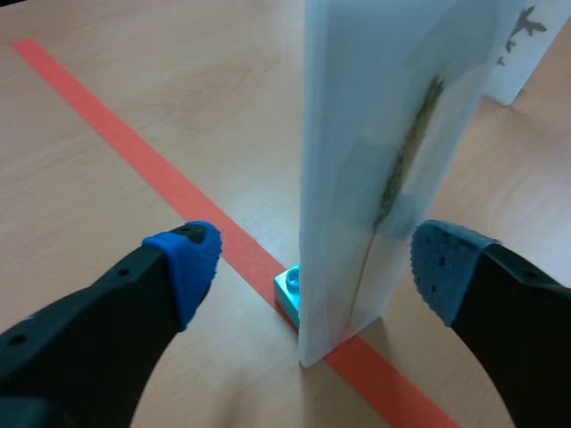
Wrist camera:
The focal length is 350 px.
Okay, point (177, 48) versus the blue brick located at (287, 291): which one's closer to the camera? blue brick located at (287, 291)
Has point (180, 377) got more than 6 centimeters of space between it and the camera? yes
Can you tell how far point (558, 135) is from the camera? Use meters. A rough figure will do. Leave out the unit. 0.25
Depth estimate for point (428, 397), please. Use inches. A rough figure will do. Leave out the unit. 6
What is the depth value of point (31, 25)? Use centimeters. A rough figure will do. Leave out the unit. 33
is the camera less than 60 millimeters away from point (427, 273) no
